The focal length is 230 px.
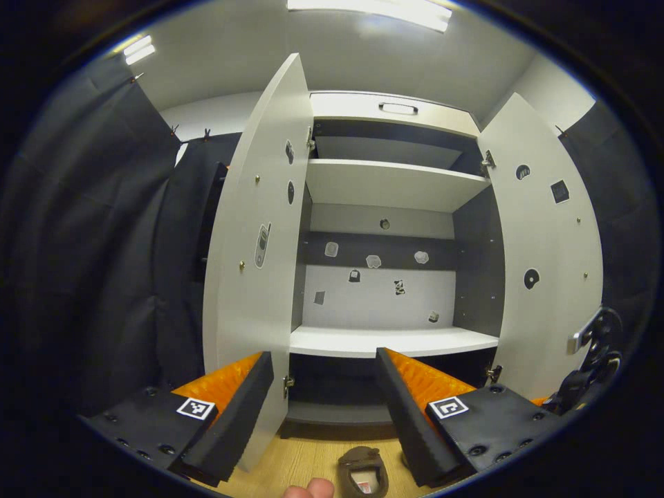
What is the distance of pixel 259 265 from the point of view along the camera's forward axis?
26.9cm

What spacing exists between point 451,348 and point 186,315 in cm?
111.1

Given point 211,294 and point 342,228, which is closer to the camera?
point 211,294

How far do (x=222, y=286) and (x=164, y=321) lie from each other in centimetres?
109.7

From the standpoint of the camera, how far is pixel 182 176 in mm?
1040

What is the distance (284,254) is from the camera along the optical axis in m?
0.397

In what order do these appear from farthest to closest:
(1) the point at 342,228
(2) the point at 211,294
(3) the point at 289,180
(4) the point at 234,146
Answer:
(4) the point at 234,146 → (1) the point at 342,228 → (3) the point at 289,180 → (2) the point at 211,294

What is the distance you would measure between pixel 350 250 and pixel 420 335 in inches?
16.29

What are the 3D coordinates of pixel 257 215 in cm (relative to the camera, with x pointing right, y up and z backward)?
(-8.9, 4.6, -25.3)

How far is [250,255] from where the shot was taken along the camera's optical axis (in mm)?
237

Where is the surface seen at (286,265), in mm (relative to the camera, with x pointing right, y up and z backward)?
(-86, -36, -404)

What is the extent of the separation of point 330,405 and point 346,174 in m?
0.795

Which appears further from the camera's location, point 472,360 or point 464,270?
point 464,270

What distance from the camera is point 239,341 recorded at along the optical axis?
201mm

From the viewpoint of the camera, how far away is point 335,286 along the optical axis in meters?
0.785

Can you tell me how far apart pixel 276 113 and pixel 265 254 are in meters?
0.241

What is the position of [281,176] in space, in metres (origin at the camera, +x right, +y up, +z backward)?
(-0.081, 0.135, -0.340)

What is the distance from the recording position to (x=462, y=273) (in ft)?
2.349

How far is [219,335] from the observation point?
0.526ft

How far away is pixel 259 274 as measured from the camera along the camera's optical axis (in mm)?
271

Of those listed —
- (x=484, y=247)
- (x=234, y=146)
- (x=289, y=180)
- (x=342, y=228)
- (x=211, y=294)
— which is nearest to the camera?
(x=211, y=294)

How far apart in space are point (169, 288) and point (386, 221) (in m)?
1.085

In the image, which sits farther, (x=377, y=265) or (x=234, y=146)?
(x=234, y=146)
